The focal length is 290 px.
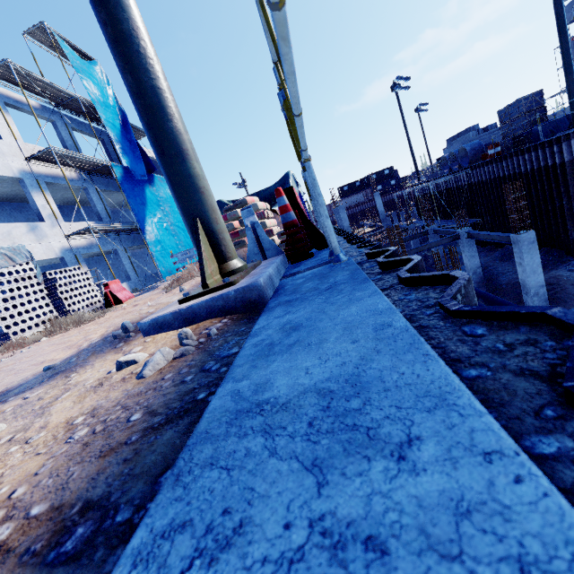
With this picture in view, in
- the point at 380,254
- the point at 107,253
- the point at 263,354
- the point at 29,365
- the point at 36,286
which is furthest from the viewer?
the point at 107,253

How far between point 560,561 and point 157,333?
2.17 meters

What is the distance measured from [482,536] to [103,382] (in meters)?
1.64

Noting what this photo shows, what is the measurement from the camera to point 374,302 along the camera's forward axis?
1110 millimetres

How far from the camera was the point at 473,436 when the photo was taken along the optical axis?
0.43 meters

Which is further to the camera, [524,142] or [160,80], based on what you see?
[524,142]

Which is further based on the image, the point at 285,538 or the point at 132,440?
the point at 132,440

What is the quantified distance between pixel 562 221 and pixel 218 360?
2093 centimetres

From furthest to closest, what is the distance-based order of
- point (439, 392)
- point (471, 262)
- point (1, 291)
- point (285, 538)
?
point (471, 262) → point (1, 291) → point (439, 392) → point (285, 538)

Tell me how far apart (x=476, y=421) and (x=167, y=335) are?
75.5 inches

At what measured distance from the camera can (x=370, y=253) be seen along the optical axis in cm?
228

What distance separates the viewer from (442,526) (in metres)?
0.33

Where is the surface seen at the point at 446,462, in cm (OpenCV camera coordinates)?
(22, 25, 40)

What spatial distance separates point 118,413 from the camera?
1030 mm

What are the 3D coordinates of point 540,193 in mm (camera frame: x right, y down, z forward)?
(14180, -5245, 16062)

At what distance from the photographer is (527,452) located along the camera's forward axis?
42 cm

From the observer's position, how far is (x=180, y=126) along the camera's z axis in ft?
7.84

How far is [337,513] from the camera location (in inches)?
15.3

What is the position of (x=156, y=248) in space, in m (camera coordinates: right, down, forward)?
(-8.89, -2.60, 19.56)

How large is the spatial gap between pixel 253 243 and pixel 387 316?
300 centimetres

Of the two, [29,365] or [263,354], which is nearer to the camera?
[263,354]

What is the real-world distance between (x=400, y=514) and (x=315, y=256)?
9.44 feet

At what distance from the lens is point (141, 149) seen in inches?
838
